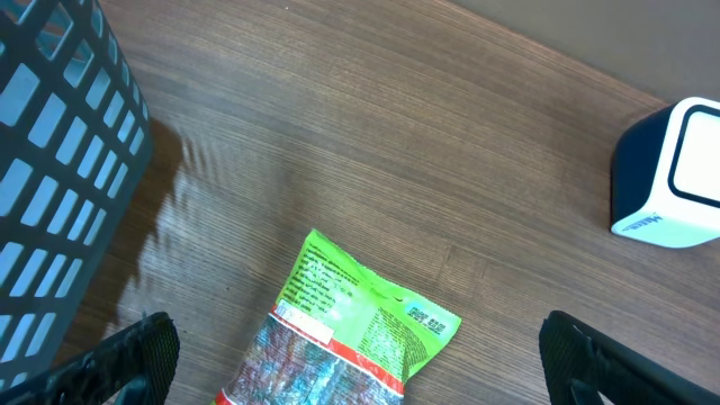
[INFO] wrist-cam vertical offset from the gripper axis to the snack bag at pixel (350, 336): down 13 centimetres
[INFO] hand lateral shift for the scanner at pixel (669, 174): right 28 centimetres
[INFO] the basket at pixel (56, 169) L/R of the fingertips: left
[INFO] fingertips to the snack bag at pixel (350, 336) along approach axis: 13 centimetres
[INFO] gripper advance to level with the basket at pixel (56, 169): 11 centimetres
